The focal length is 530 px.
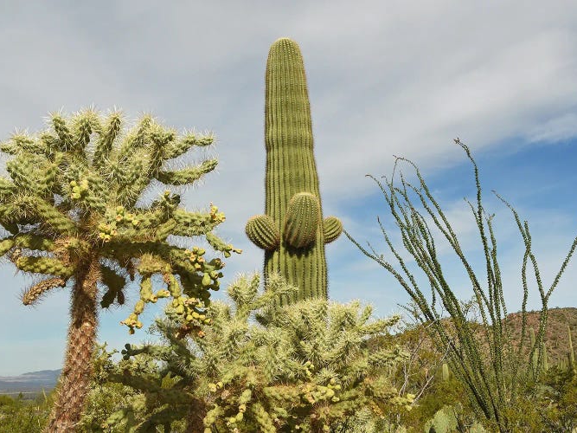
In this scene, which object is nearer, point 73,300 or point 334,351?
point 73,300

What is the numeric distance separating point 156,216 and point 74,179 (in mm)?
756

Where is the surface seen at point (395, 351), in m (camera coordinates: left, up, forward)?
(-1.34, -1.68, 6.65)

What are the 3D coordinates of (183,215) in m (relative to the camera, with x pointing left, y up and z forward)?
(0.94, 0.01, 4.76)

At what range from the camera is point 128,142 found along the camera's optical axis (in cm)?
498

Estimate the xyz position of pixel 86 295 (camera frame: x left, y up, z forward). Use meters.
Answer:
(1.80, -0.70, 4.72)

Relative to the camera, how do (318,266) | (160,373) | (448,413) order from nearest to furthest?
1. (160,373)
2. (448,413)
3. (318,266)

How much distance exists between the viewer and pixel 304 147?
12.0m

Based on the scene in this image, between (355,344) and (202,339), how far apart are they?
1835mm

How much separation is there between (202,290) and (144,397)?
167 cm

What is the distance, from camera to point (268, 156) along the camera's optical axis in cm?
1212

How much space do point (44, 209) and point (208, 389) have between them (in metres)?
2.32

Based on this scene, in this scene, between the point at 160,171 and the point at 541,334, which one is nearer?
the point at 160,171

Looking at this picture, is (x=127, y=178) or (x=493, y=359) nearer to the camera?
(x=127, y=178)

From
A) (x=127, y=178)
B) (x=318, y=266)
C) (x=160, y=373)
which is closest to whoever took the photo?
(x=127, y=178)

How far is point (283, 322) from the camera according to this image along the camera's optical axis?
685 cm

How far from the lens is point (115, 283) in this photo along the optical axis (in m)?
5.20

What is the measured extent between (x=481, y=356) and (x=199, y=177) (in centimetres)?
408

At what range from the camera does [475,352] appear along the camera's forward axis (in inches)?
240

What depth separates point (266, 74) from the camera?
1290cm

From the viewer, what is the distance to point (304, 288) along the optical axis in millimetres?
10649

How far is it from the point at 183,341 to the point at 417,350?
909 centimetres

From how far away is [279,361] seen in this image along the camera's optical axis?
18.2ft
